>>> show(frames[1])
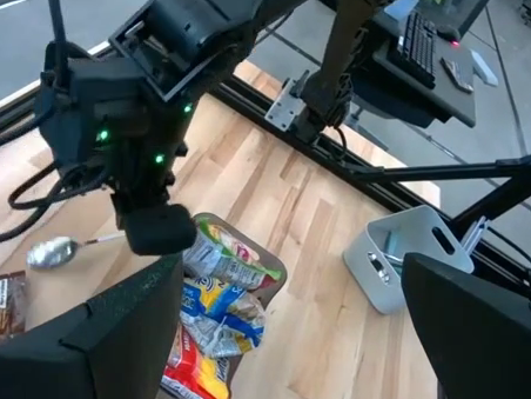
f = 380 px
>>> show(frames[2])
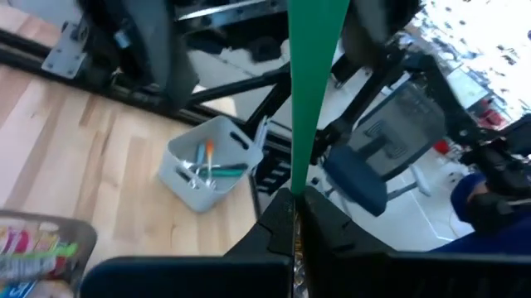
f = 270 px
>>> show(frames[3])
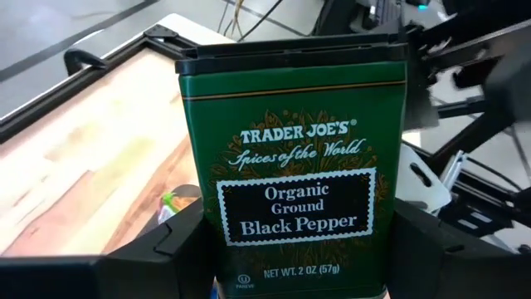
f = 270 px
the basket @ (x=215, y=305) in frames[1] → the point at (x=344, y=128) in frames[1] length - 60.4 centimetres
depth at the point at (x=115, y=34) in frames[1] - 29.2 centimetres
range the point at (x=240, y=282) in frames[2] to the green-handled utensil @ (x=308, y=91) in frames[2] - 5.7 centimetres
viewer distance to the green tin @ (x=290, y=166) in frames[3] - 7.0 centimetres
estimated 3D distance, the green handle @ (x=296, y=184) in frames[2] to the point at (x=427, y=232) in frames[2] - 374.0 centimetres
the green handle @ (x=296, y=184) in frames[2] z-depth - 9.9 centimetres
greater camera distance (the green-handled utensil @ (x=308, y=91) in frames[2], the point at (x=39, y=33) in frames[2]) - the point at (x=39, y=33) in frames[2]
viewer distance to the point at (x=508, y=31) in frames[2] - 379.6 centimetres
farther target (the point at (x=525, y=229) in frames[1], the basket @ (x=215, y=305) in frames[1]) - the point at (x=525, y=229) in frames[1]
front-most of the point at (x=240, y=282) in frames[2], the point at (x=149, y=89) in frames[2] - the point at (x=240, y=282) in frames[2]
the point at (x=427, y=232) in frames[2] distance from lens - 318.4 centimetres
